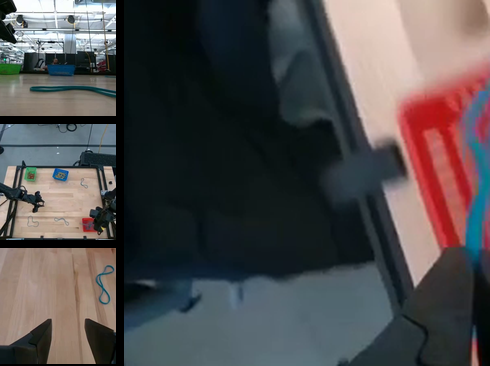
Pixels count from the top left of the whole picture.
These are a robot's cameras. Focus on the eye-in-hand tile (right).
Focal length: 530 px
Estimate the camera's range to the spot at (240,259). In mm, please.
About 630 millimeters
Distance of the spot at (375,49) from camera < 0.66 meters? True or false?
True
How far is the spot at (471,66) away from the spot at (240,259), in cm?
About 42.3 centimeters
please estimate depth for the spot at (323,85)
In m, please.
About 0.324 meters
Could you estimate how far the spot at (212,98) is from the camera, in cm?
About 67.6 centimeters
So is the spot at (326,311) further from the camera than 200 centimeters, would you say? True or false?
False
